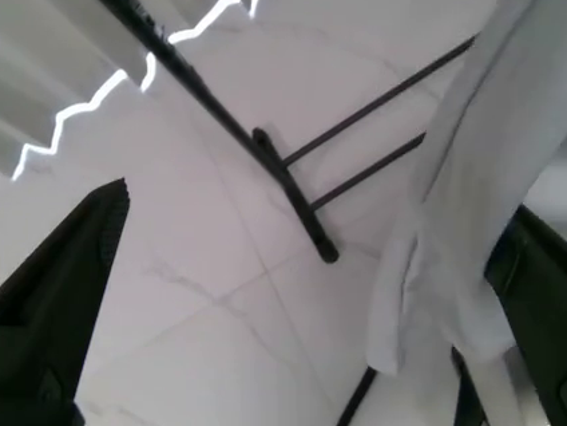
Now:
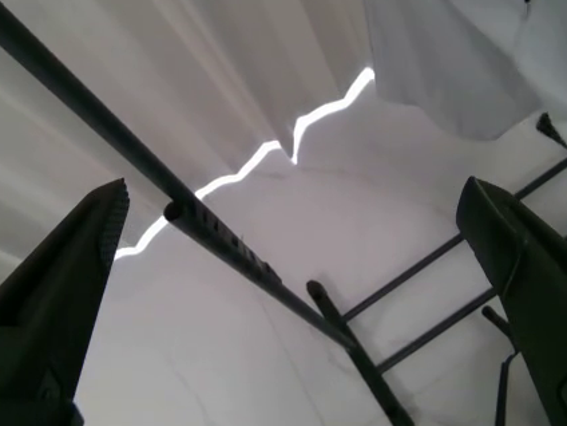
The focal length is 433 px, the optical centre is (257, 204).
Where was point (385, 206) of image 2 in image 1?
[336, 60]
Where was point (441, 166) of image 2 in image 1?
[395, 21]
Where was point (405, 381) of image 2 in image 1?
[335, 216]
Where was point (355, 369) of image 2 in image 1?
[290, 207]
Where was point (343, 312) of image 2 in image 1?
[283, 157]
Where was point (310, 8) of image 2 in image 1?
out of view
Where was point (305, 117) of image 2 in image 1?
out of view
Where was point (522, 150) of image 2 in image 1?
[474, 6]
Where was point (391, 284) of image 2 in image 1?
[332, 133]
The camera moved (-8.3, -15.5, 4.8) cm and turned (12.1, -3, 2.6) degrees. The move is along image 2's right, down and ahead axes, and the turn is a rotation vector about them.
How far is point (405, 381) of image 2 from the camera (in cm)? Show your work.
Match in image 1: (335, 216)
Lens distortion: small
Without the rotation = (335, 216) rotated by (-12.1, 3, -2.6) degrees = (364, 306)
Parallax in y = 306 - 381 = -75 px
Pixels from centre = 306 - 204 = 102 px
Depth = (focal length * move down - pixels from centre * move ahead) / parallax = (433 * (-15.5) - 102 * 4.8) / (-75) = (-6711.5 - 489.6) / (-75) = -7201.1 / (-75) = 96.0 cm
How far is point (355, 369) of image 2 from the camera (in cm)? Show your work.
Match in image 1: (290, 207)
Lens distortion: small
Without the rotation = (290, 207) rotated by (-12.1, 3, -2.6) degrees = (316, 298)
Parallax in y = 298 - 369 = -71 px
Pixels from centre = 298 - 204 = 94 px
Depth = (focal length * move down - pixels from centre * move ahead) / parallax = (433 * (-15.5) - 94 * 4.8) / (-71) = (-6711.5 - 451.2) / (-71) = -7162.7 / (-71) = 100.9 cm
